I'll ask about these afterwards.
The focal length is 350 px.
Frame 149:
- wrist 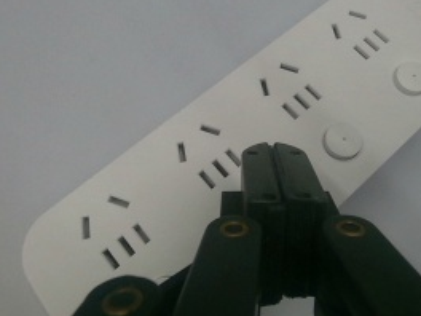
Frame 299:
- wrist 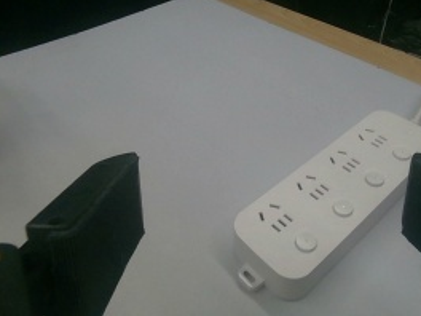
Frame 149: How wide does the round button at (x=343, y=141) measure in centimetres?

Approximately 1.5cm.

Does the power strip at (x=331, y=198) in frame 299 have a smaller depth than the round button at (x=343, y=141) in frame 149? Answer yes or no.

No.

